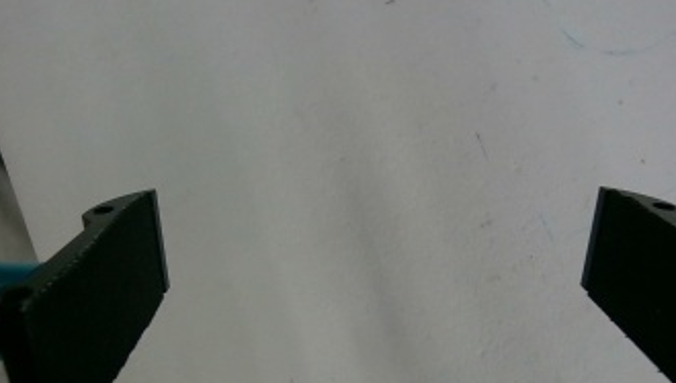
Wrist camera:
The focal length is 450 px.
Operator: does the white table covering at (353,87) sit further than 0.6 meters away from the lens
Robot: Nope
Operator: What distance is the spot at pixel (580,99) from the camera at (metres)?
Robot: 0.231
Operator: What's the camera depth reading for the spot at pixel (650,15) (metres)?
Robot: 0.233
Operator: I'd like the distance from the camera to the spot at pixel (341,328). Report lengths in metres.
Robot: 0.227
